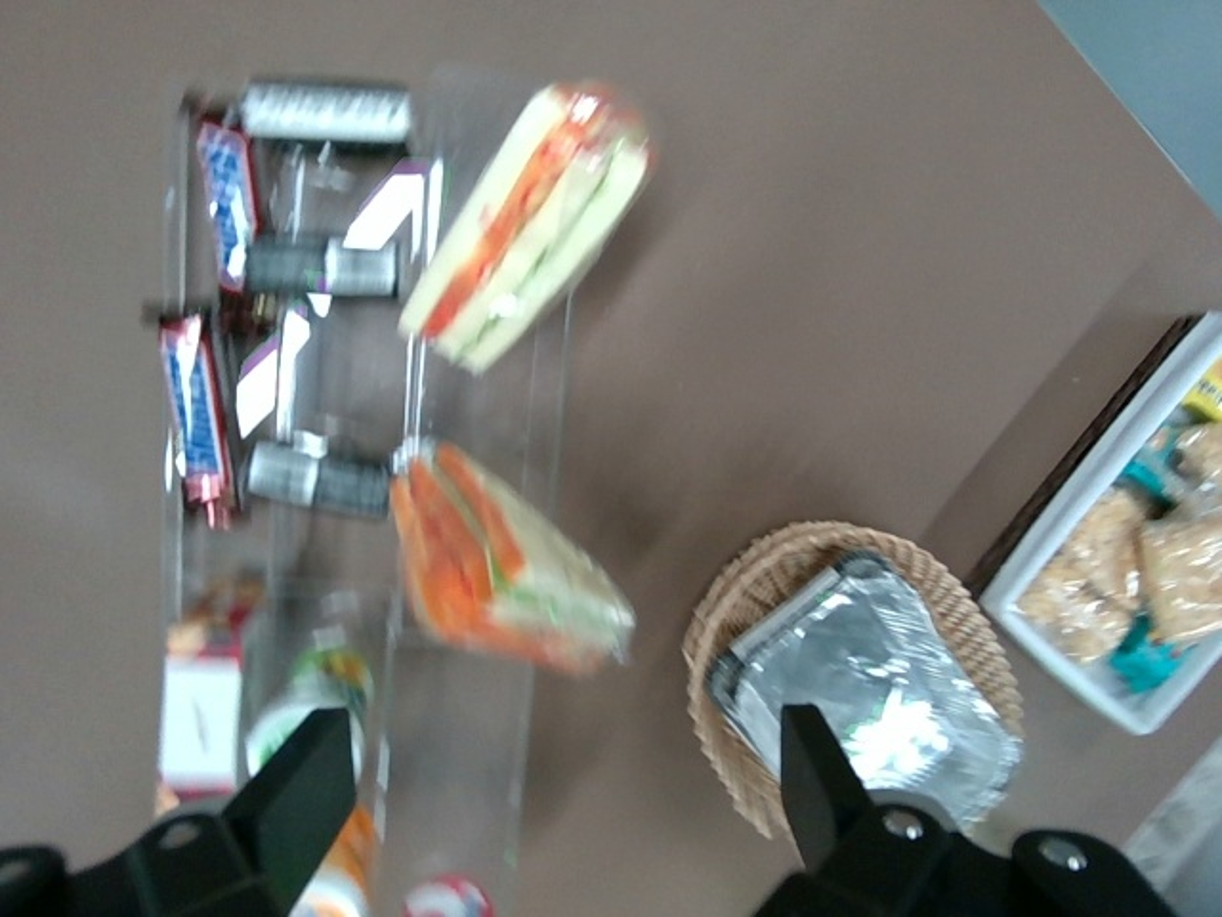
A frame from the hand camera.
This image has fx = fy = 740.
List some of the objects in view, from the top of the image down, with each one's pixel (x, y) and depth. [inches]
1. wrapped sandwich: [575, 159]; 10.9 in
2. plastic wrapped snack: [1182, 556]; 22.6 in
3. round wicker basket: [779, 562]; 22.1 in
4. plastic wrapped snack: [484, 572]; 11.8 in
5. plastic wrapped snack: [1087, 598]; 24.0 in
6. plastic wrapped snack: [858, 644]; 21.5 in
7. clear plastic organizer: [1095, 682]; 24.4 in
8. white box: [201, 696]; 16.7 in
9. clear plastic organizer: [442, 751]; 22.4 in

